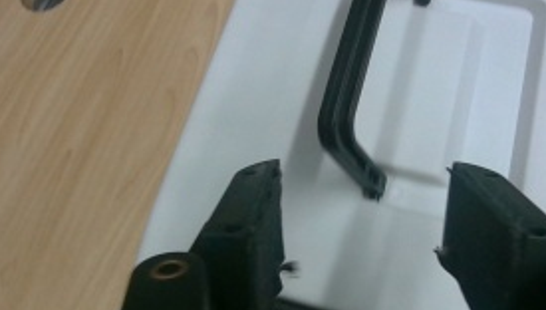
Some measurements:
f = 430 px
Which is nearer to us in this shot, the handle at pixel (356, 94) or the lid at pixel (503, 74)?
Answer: handle
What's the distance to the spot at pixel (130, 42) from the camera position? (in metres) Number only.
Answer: 0.400
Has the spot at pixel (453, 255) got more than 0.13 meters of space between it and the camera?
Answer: no
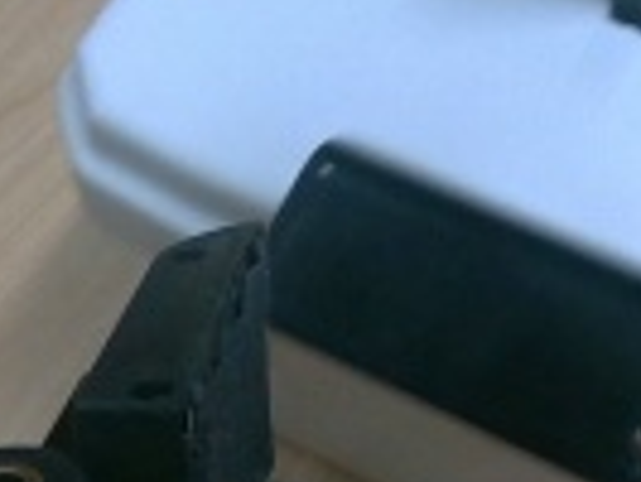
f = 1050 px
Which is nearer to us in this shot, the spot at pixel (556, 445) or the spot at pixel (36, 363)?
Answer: spot at pixel (556, 445)
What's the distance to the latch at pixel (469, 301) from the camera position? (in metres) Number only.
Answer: 0.151
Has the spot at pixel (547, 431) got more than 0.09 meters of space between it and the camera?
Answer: yes
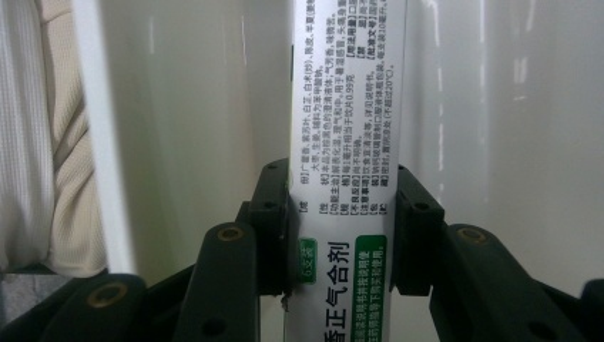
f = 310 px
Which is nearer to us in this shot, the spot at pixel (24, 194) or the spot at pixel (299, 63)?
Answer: spot at pixel (299, 63)
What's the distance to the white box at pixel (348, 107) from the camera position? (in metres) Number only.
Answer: 0.082
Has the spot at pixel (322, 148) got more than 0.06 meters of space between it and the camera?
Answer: yes
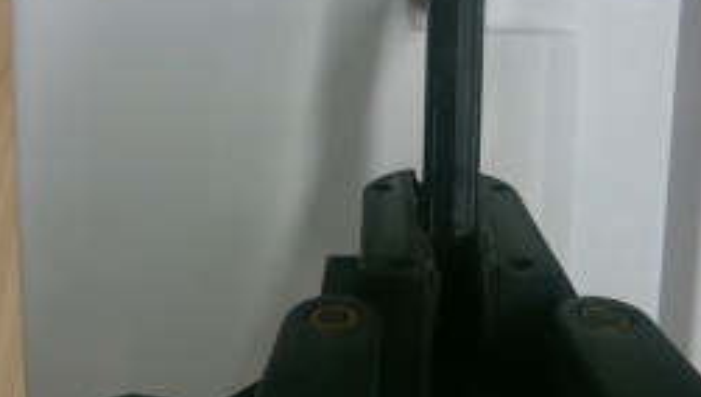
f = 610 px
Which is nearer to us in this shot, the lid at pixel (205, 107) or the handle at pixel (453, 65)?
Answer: handle
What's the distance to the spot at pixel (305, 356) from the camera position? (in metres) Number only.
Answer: 0.067
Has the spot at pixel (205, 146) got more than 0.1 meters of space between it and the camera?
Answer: yes
